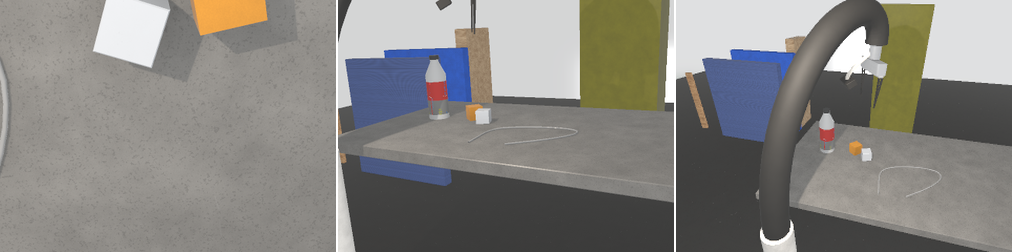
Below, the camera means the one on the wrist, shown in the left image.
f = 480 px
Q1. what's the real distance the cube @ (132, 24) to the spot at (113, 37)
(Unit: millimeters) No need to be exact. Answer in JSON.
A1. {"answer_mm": 14}

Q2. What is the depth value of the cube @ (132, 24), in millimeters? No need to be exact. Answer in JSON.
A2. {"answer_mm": 294}

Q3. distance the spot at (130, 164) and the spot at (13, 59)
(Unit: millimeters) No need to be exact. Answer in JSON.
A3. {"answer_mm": 121}

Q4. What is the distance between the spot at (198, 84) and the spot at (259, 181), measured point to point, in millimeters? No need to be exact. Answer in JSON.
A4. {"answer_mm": 102}

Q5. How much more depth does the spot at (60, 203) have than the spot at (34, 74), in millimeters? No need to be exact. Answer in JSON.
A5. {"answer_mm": 52}

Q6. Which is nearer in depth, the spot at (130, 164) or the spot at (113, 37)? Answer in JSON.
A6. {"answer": "spot at (113, 37)"}

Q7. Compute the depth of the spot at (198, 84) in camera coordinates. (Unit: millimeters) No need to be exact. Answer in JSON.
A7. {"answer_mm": 355}

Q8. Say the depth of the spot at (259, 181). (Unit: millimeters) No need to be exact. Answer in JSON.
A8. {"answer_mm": 397}

